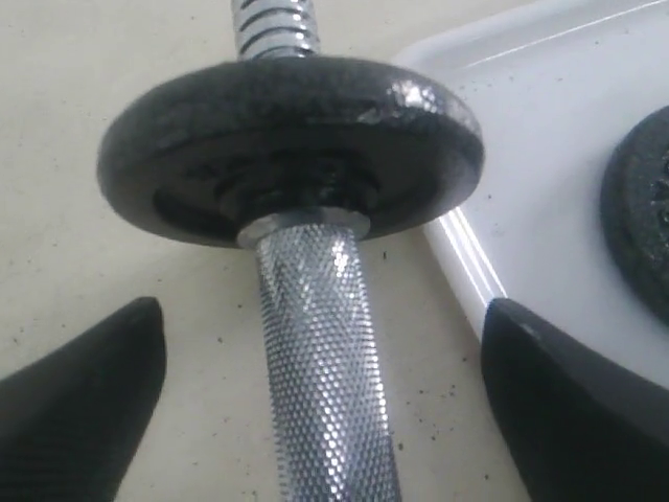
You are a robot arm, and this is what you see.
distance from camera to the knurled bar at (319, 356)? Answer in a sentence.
It's about 0.09 metres away.
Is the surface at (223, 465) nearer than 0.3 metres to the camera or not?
yes
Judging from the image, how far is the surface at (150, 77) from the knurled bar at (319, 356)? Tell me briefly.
Somewhere around 0.16 metres.
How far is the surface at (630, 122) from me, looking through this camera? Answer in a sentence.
That's 0.19 metres.
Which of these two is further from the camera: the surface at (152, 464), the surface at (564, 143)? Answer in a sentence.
The more distant is the surface at (564, 143).
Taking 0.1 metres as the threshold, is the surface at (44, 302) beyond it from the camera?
yes
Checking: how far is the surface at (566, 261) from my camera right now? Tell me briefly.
Estimated at 0.17 metres.
